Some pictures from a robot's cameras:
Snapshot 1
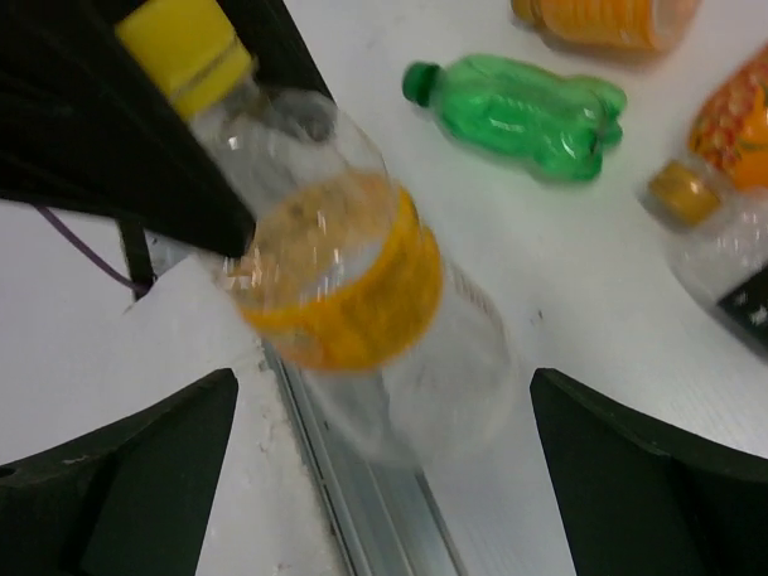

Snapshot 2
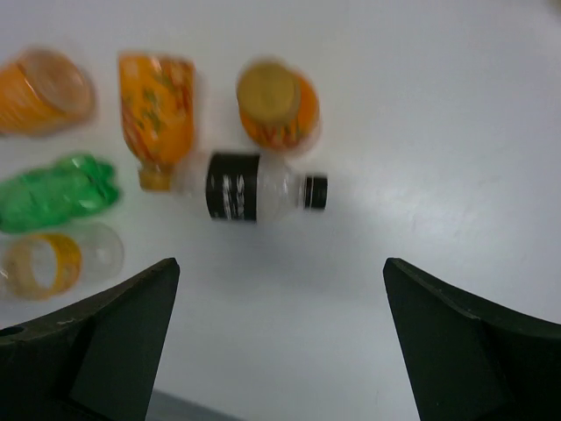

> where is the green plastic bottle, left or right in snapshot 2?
left
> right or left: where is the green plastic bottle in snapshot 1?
right
